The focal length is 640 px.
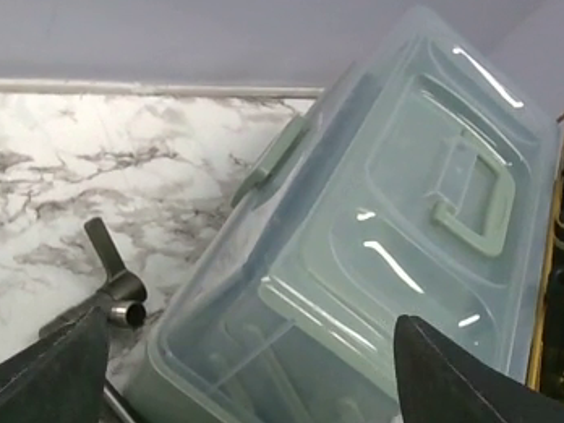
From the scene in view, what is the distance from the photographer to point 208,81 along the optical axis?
71.3 centimetres

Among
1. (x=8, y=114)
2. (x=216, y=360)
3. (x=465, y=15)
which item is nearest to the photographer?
(x=216, y=360)

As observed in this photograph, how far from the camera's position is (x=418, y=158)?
0.454 m

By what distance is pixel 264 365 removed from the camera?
351 millimetres

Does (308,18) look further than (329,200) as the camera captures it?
Yes

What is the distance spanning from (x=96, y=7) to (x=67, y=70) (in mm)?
76

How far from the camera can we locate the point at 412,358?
0.424ft

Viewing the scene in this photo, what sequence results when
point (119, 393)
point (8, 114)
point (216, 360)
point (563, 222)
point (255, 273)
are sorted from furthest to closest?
point (8, 114), point (563, 222), point (119, 393), point (216, 360), point (255, 273)

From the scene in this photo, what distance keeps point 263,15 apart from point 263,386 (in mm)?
433

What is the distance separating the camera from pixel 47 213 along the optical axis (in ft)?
1.709

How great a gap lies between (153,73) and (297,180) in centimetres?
33.4

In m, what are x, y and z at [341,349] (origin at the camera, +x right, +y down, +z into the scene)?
(0.031, 0.073, 0.335)

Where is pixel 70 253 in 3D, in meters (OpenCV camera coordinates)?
(-0.171, 0.034, 0.510)

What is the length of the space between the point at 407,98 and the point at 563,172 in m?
0.176

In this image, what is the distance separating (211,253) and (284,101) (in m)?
0.381

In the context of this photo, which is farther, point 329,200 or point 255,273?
point 329,200

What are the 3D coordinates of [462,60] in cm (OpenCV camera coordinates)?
(16.1, -13.4, 57.5)

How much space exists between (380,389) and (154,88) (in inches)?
17.18

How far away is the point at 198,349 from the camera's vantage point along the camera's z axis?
368mm

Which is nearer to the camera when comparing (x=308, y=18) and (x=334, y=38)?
(x=308, y=18)

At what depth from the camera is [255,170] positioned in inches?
18.99

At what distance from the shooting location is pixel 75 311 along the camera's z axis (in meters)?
0.462

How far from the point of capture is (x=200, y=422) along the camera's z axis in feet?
1.340
